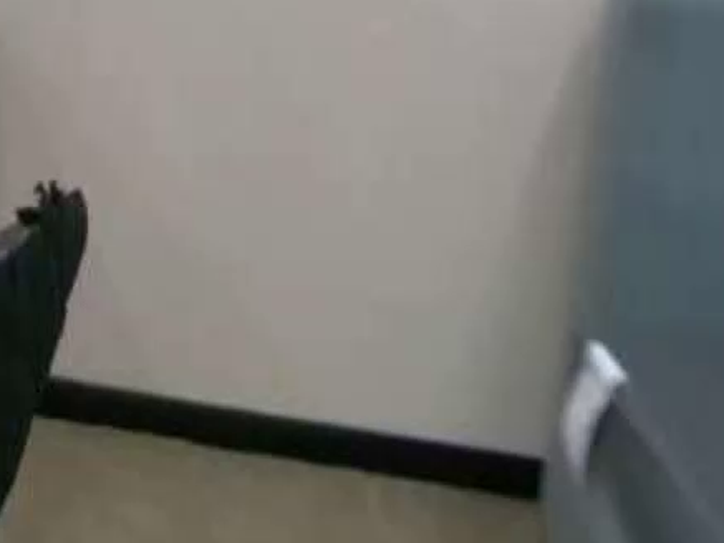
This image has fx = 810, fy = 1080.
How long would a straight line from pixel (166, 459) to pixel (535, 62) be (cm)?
Looks like 64.7 centimetres.

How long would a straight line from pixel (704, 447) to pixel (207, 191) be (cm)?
Looks like 70.5 centimetres.

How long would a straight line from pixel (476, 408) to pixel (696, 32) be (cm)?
Looks like 47.7 centimetres.

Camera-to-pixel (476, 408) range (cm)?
Its depth is about 115.2 centimetres.

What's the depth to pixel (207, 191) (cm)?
Depth: 111.3 centimetres.

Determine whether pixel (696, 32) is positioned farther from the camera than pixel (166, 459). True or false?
False.

